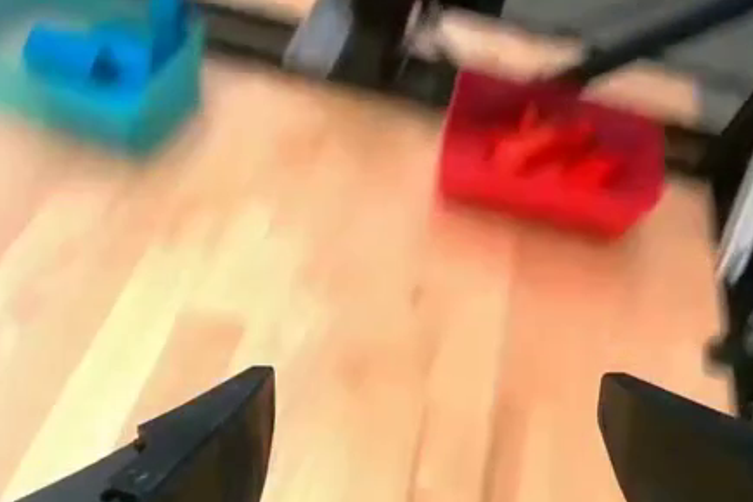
Euclidean distance to the red tray at (551, 156) from fingertips ... 441 millimeters
